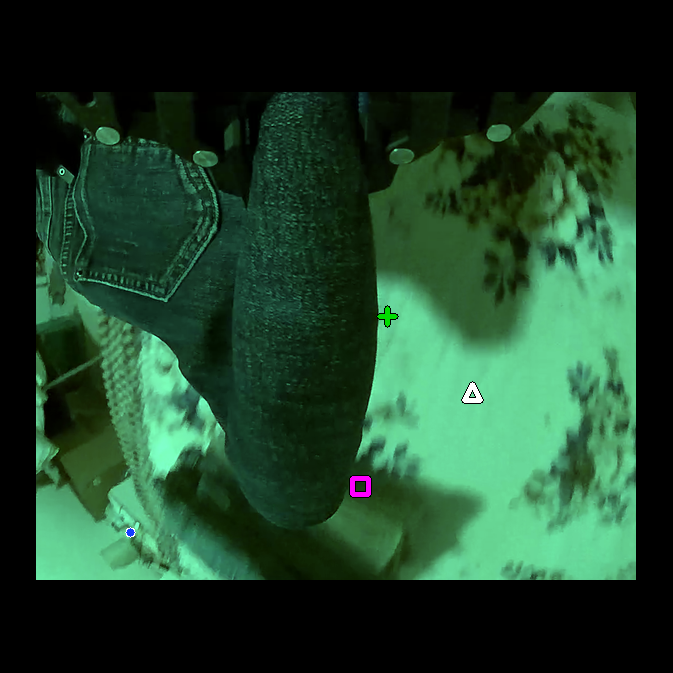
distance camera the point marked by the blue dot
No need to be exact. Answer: 137 cm.
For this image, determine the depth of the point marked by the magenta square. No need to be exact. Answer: 38 cm.
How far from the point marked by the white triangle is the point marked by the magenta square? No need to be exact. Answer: 18 cm.
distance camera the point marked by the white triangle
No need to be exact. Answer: 30 cm.
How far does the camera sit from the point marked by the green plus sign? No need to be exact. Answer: 32 cm.
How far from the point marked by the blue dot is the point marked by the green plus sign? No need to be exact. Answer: 198 cm.
